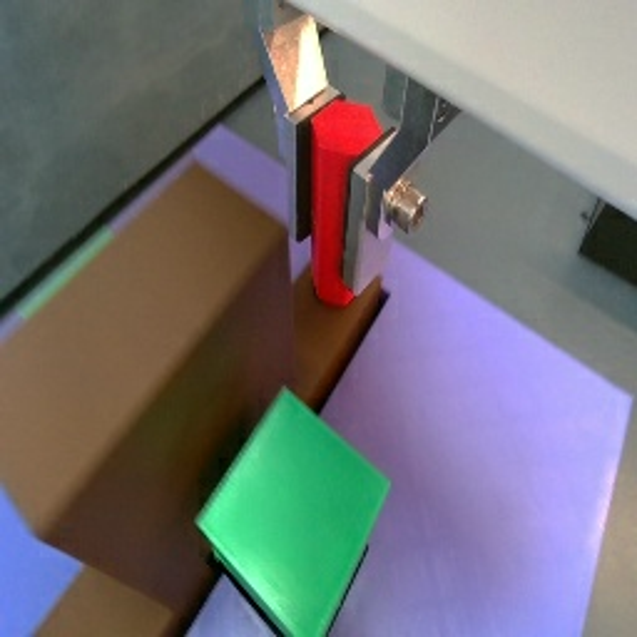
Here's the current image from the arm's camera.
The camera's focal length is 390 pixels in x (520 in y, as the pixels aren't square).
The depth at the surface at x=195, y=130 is 31 centimetres.
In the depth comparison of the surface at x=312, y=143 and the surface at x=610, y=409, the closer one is the surface at x=312, y=143.
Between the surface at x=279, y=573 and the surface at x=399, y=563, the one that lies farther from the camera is the surface at x=399, y=563.
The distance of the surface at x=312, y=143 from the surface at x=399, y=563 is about 11 centimetres.
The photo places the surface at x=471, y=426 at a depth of 15 centimetres.
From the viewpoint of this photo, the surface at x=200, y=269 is 8 centimetres away.
